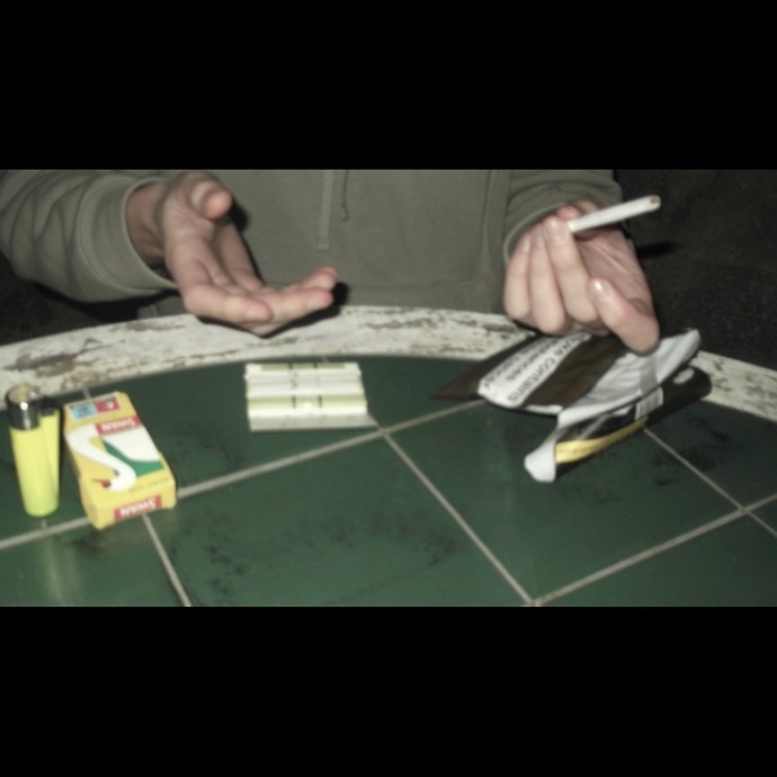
In this picture, how far from the camera is the yellow lighter? 22.4 in.
Camera-wise, the spot at pixel (x=746, y=423) or the spot at pixel (x=169, y=596), which is closer? Looks like the spot at pixel (x=169, y=596).
Distance from the spot at pixel (x=746, y=423) to the yellow lighter at (x=35, y=448)? Looks like 15.9 in.
